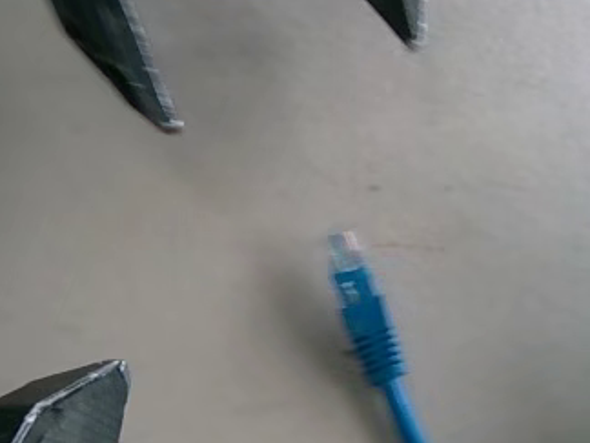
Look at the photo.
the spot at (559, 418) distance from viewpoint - 171 mm
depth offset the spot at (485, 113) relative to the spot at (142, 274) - 36 mm
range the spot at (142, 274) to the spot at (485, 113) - 116 mm
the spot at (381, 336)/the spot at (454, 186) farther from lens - the spot at (454, 186)
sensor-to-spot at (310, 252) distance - 196 mm
